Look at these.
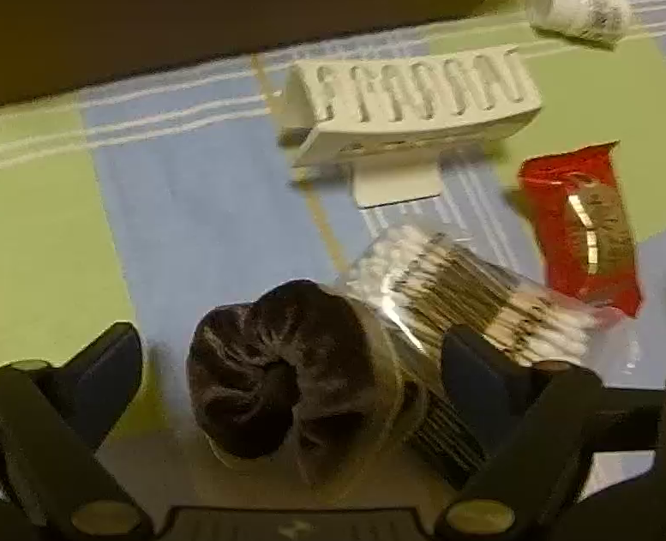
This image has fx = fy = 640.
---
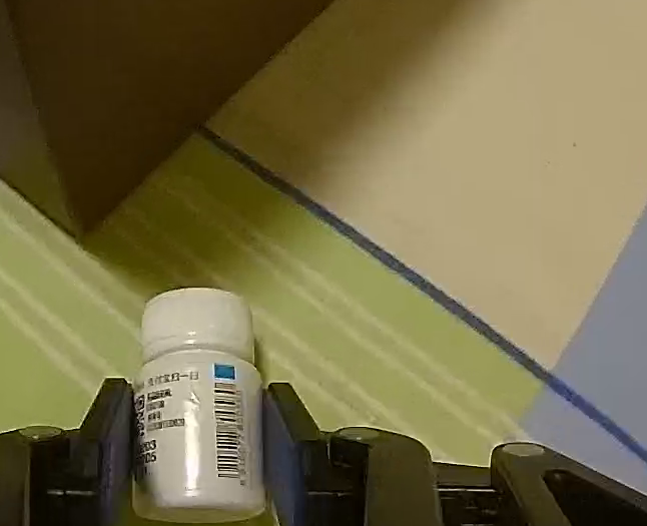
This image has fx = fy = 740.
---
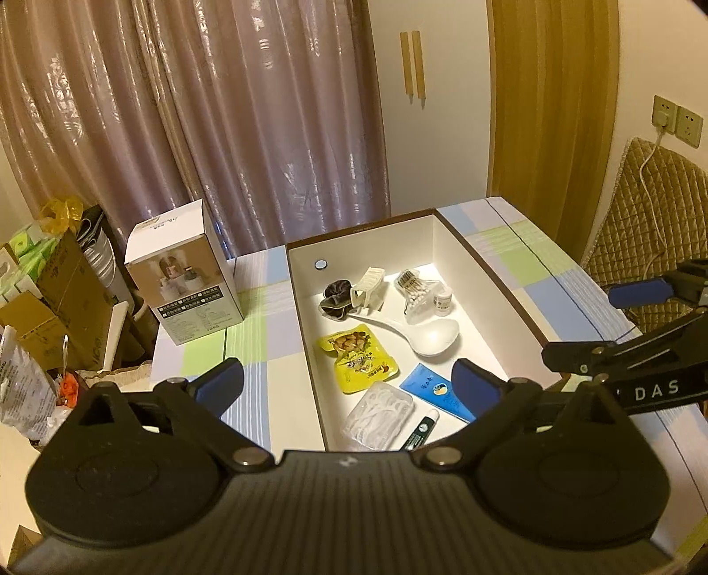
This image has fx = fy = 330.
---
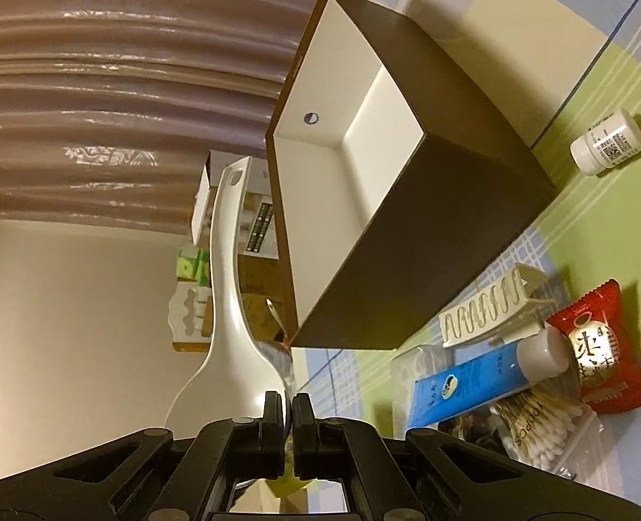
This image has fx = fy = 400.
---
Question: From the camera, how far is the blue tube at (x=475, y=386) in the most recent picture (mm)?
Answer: 222 millimeters.

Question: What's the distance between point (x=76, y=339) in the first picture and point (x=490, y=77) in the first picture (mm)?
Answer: 158 millimeters.

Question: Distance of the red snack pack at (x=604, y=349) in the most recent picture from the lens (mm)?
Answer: 158 millimeters.

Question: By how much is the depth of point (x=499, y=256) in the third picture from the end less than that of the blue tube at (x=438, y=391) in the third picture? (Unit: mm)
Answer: 183 millimeters.

